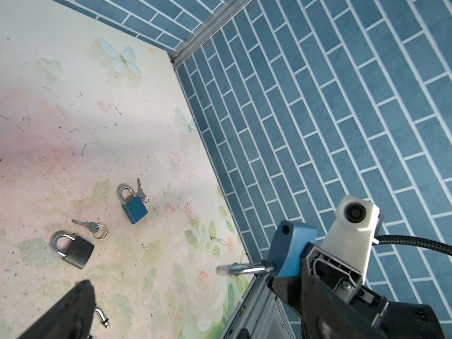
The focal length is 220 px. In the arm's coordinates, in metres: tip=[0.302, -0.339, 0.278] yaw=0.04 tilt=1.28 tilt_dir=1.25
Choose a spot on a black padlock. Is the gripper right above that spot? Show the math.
Black padlock: pixel (79, 250)
Where the gripper would land: (1, 321)
Gap right in the image ≈ 0.054 m
Gap up in the image ≈ 0.077 m
Image right, in the arm's axes = (cos(yaw), sin(yaw)) = (cos(0.04), sin(0.04)) = (0.999, 0.040)
Image up, in the arm's axes = (-sin(yaw), cos(yaw)) = (-0.040, 0.999)
Move = gap right × image right + gap up × image up = 0.054 × (0.999, 0.040) + 0.077 × (-0.040, 0.999) = (0.051, 0.079) m
Target = tip + move = (0.302, -0.339) + (0.051, 0.079) = (0.353, -0.260) m
Distance to move = √(0.051² + 0.079²) = 0.094 m
Lined up (within 0.02 m)? 0.094 ≥ 0.02, so no
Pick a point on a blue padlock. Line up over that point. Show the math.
Blue padlock: pixel (134, 206)
Where the gripper would land: (1, 321)
Gap right in the image ≈ 0.126 m
Gap up in the image ≈ 0.162 m
Image right, in the arm's axes = (cos(yaw), sin(yaw)) = (cos(0.04), sin(0.04)) = (0.999, 0.040)
Image up, in the arm's axes = (-sin(yaw), cos(yaw)) = (-0.040, 0.999)
Move = gap right × image right + gap up × image up = 0.126 × (0.999, 0.040) + 0.162 × (-0.040, 0.999) = (0.119, 0.167) m
Target = tip + move = (0.302, -0.339) + (0.119, 0.167) = (0.421, -0.172) m
Distance to move = √(0.119² + 0.167²) = 0.205 m
Lined up already (within 0.02 m)? 0.205 ≥ 0.02, so no
